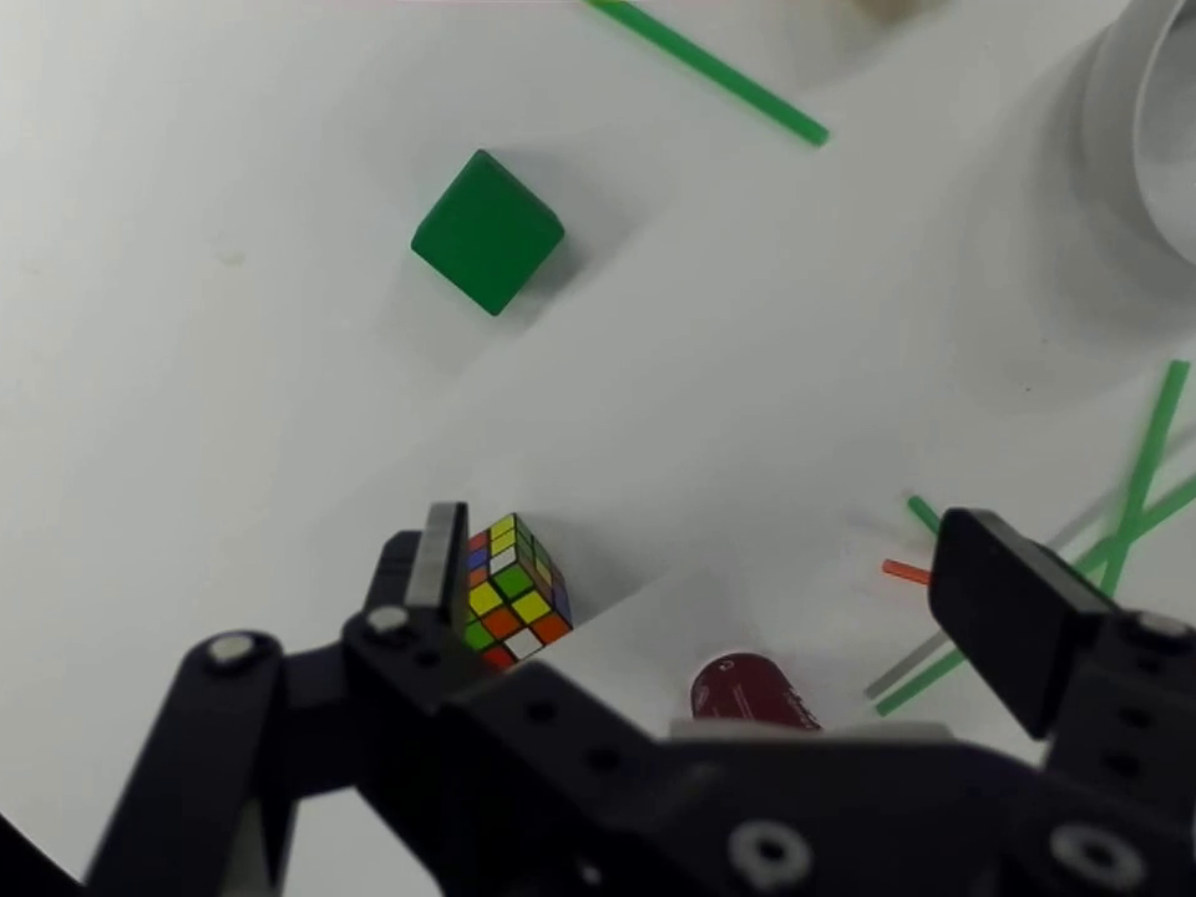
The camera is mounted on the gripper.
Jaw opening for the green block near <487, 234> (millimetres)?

Approximately 51mm.

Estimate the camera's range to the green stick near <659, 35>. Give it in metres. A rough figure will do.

Approximately 0.39m.

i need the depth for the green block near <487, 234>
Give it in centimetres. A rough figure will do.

Approximately 37cm.

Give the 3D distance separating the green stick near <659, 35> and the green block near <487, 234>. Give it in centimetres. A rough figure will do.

Approximately 12cm.

